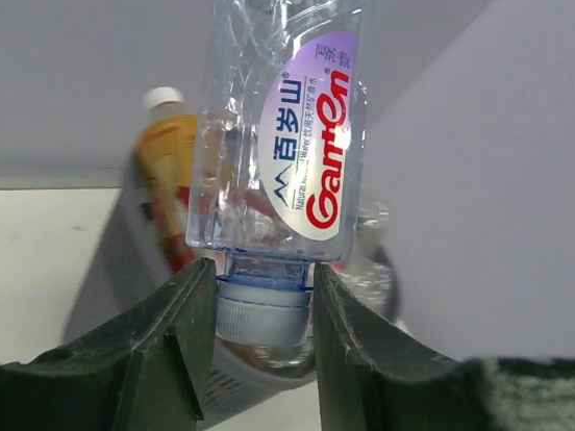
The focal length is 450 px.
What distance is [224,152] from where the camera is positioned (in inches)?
5.21

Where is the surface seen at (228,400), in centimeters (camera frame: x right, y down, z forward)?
(-4.5, 13.9, 33.8)

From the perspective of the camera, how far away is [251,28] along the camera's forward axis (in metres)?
0.13

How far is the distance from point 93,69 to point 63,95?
0.174 ft

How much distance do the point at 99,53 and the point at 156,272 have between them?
1.165 ft

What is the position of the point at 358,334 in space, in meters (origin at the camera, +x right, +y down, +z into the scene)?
(0.013, 0.022, 0.085)

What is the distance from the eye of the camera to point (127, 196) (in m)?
0.34

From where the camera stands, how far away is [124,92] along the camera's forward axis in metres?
0.61

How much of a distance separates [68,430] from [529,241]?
82.8 cm

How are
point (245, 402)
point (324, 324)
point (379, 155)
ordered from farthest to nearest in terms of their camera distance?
point (379, 155) → point (245, 402) → point (324, 324)

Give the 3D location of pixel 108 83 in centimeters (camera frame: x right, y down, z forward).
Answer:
(-23.3, -17.2, 58.4)

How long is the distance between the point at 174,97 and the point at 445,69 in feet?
2.15

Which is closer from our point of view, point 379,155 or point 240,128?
point 240,128

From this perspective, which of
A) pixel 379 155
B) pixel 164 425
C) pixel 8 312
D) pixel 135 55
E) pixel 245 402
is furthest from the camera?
pixel 379 155

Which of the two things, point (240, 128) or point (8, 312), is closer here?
point (240, 128)

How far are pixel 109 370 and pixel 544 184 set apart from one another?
0.81 metres

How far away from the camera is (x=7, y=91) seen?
523 millimetres

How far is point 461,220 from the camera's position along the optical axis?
33.39 inches

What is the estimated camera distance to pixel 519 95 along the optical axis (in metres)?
0.76

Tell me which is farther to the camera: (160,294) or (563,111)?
(563,111)

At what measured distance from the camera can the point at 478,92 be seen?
81.4 cm

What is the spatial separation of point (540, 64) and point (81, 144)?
0.72 metres

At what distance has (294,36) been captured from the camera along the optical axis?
132 millimetres
